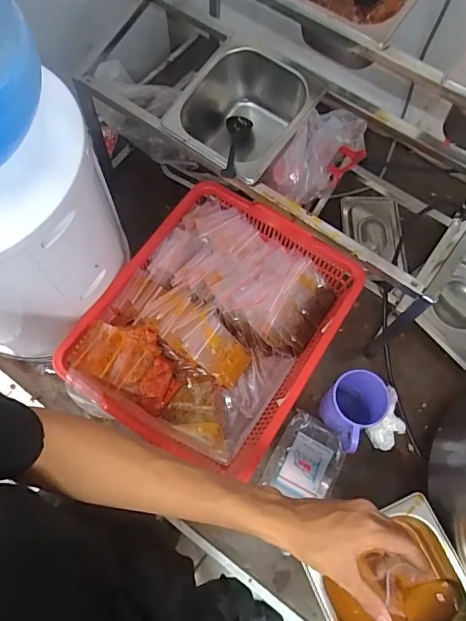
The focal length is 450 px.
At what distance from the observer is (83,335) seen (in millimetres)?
643

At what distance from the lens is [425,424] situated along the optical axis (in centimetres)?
69.7

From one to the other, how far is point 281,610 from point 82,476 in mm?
1115

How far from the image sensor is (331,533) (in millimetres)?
427

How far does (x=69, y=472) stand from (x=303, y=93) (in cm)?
54.8

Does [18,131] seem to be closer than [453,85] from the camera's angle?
Yes

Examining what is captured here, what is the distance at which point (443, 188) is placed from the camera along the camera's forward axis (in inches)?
32.77

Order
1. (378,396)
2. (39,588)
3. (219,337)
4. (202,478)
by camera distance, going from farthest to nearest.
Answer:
(219,337) > (378,396) > (202,478) > (39,588)

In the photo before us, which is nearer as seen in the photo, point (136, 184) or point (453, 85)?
point (453, 85)

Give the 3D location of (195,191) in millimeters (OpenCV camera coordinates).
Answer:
(-60, -193, 724)

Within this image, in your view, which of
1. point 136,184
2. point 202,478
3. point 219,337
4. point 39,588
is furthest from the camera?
point 136,184

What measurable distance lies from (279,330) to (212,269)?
14.1cm

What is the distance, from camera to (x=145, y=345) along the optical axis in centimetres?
68.9

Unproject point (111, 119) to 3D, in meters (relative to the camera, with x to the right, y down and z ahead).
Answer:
(-0.195, -0.306, 0.717)

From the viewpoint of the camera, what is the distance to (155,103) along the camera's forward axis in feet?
2.354

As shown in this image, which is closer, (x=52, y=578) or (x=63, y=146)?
(x=52, y=578)

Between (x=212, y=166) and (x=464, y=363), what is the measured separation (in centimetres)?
50.1

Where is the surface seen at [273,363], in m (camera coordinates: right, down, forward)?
(0.066, 0.086, 0.727)

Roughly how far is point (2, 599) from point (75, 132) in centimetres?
42.3

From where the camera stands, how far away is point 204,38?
38.62 inches

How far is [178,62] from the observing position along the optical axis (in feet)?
3.240

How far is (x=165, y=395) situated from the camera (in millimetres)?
695

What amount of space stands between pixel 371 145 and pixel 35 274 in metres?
0.682
